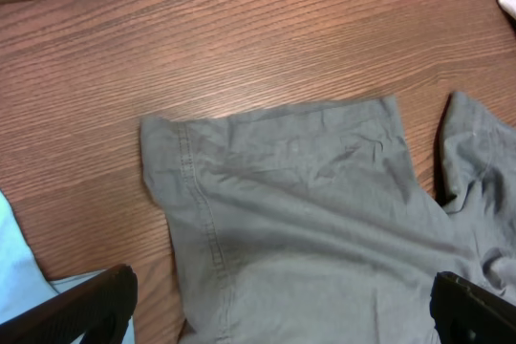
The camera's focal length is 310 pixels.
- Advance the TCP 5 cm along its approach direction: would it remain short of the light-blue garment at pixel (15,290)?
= Yes.
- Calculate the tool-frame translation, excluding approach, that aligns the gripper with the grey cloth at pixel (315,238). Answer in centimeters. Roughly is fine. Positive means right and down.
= (+3, +14)
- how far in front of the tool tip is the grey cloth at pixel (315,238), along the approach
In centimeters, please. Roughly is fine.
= 20
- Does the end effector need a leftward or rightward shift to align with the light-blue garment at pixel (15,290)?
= left
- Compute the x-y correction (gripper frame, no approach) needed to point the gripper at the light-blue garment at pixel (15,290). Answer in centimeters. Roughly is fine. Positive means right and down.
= (-22, +12)
